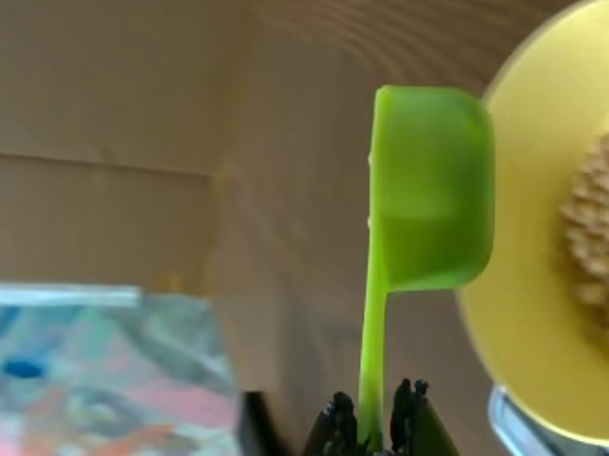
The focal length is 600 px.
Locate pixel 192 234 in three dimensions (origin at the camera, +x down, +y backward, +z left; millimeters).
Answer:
(11, -988, 178)

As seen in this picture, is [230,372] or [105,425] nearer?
[230,372]

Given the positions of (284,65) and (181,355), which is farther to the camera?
(181,355)

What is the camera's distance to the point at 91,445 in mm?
1099

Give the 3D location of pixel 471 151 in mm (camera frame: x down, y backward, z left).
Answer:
(-14, -109, -31)

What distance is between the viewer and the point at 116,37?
83.2cm

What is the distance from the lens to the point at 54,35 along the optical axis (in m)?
0.812

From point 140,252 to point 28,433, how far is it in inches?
15.10

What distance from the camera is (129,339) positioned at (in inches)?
40.71

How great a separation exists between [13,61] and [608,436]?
33.57 inches

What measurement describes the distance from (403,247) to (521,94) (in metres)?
0.109

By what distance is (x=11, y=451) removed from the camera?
1058 mm

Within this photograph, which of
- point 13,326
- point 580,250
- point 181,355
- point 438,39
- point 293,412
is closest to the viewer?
point 580,250

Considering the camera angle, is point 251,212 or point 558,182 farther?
point 251,212

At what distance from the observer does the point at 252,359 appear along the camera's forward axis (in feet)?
2.359

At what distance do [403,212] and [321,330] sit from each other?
43.2cm

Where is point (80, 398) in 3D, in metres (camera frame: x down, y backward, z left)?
(0.292, -1.053, 0.381)

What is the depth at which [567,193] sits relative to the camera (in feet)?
0.674

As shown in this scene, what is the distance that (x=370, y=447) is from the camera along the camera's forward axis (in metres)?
0.083

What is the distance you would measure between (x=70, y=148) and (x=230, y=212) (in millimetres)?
243

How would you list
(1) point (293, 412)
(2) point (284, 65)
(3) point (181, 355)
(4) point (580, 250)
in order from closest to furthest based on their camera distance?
(4) point (580, 250)
(1) point (293, 412)
(2) point (284, 65)
(3) point (181, 355)

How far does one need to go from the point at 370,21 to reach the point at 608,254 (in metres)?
0.345

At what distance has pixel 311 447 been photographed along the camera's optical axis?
8.0 centimetres
